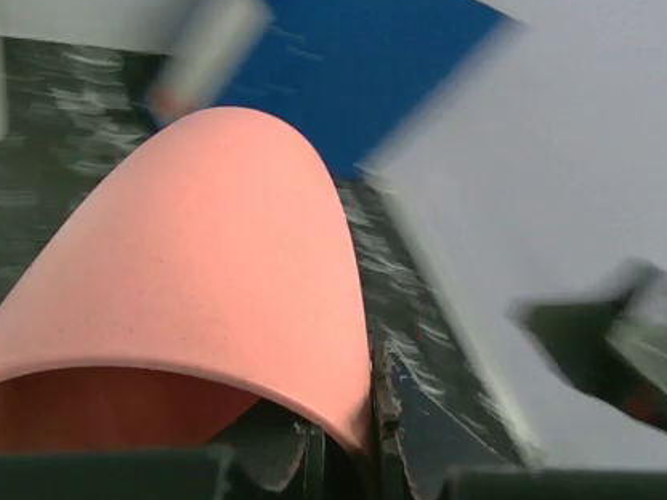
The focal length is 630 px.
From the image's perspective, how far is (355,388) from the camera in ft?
0.325

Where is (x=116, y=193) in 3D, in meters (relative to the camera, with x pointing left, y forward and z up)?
(0.039, 0.115, 0.010)

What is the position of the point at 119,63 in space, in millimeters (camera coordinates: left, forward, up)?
(247, 741, 216)

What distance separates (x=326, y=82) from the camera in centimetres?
71.5

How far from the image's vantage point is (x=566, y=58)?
31.28 inches

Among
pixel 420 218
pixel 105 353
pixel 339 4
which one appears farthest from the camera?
pixel 420 218

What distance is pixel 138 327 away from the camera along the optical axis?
0.280 feet

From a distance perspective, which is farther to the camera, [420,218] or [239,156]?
[420,218]

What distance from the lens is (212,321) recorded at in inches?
3.50

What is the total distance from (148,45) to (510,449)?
70.3 centimetres

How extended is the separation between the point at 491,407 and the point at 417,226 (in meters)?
0.285

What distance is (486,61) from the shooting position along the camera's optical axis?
871mm

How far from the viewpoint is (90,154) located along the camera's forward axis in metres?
0.653

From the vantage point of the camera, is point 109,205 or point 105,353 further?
point 109,205

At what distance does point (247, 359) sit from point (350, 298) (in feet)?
0.117

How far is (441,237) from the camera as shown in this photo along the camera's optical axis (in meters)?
0.958

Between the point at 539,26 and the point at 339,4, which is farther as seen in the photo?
the point at 539,26

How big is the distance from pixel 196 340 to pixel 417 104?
765 mm

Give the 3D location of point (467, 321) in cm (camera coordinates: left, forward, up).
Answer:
(-19.5, 89.9, -10.4)

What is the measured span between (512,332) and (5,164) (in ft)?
2.196

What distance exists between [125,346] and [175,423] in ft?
0.219

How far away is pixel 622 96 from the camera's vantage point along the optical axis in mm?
755

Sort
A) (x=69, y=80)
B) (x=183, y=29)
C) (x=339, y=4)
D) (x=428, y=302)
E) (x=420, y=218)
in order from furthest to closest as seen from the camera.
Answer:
1. (x=420, y=218)
2. (x=428, y=302)
3. (x=183, y=29)
4. (x=69, y=80)
5. (x=339, y=4)
